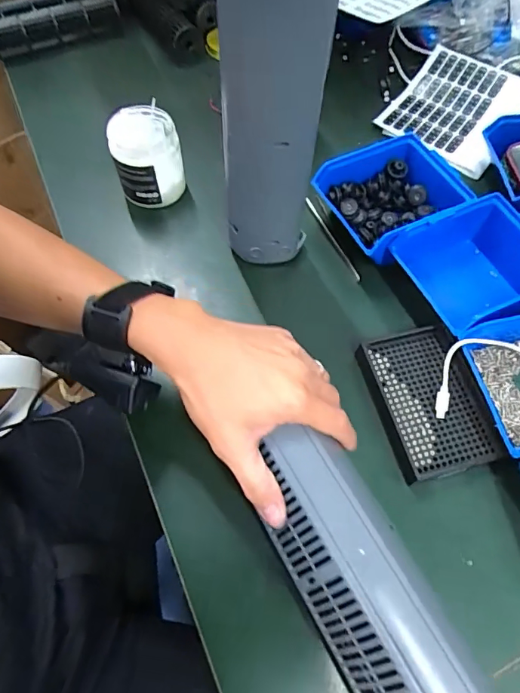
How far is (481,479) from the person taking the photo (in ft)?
1.307

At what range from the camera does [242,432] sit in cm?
31.5

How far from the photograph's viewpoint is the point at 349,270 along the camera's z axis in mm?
506

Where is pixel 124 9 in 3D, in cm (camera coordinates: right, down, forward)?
(-20.8, -51.9, 70.5)

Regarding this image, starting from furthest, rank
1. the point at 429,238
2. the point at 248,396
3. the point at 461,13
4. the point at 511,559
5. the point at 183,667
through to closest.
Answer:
1. the point at 461,13
2. the point at 429,238
3. the point at 183,667
4. the point at 511,559
5. the point at 248,396

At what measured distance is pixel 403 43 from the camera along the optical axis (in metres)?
0.681

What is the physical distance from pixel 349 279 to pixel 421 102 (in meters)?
0.339

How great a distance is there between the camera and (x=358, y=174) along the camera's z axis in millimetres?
529

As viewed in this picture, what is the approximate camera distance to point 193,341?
12.74 inches

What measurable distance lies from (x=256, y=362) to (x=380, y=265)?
241mm

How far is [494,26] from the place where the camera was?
2.124 feet

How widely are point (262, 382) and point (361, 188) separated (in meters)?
0.318

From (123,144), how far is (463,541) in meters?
0.509

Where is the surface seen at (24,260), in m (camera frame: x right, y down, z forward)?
(-0.181, -0.066, 0.351)

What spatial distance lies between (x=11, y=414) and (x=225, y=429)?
0.486 metres

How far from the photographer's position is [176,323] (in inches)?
12.79

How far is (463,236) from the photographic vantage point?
51.7 centimetres

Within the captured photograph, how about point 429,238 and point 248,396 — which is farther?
point 429,238

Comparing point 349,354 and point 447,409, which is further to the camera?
point 349,354

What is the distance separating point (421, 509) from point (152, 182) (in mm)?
435

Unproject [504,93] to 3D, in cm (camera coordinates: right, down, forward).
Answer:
(34.4, -35.6, 63.7)

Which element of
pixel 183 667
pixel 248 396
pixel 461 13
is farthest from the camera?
pixel 461 13

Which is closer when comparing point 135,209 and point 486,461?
point 486,461
